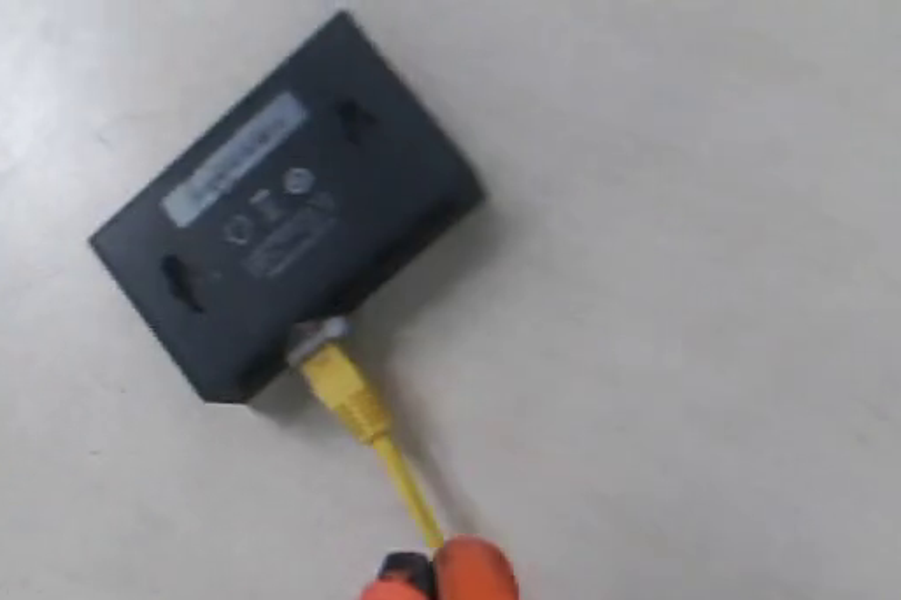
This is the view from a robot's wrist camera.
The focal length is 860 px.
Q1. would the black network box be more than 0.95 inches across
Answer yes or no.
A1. yes

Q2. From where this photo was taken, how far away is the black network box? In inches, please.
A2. about 8.0 inches

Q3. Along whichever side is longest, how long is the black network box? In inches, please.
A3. about 3.3 inches

